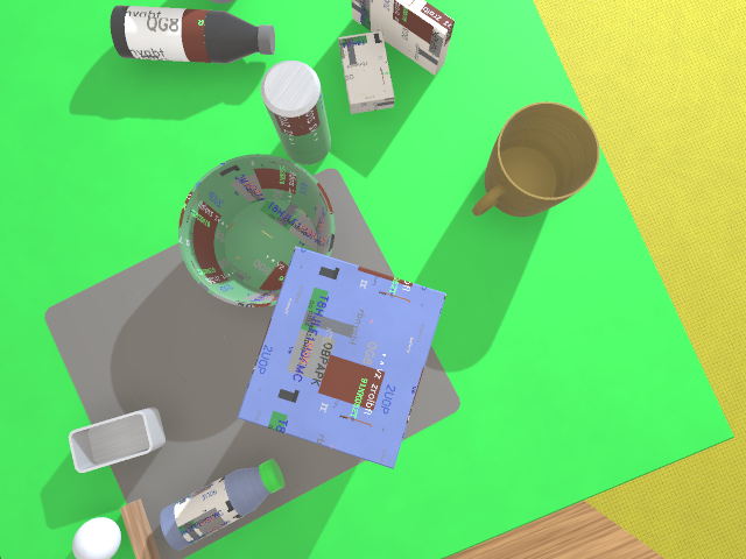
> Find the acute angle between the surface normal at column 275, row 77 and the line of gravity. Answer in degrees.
1°
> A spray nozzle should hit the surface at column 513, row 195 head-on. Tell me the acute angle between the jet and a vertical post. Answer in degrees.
88°
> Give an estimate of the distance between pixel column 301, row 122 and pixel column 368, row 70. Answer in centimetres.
15cm
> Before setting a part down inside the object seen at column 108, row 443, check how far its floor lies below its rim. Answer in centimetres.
3cm
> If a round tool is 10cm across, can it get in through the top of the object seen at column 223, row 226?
yes
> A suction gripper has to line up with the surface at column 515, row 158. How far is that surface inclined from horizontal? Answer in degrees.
0°
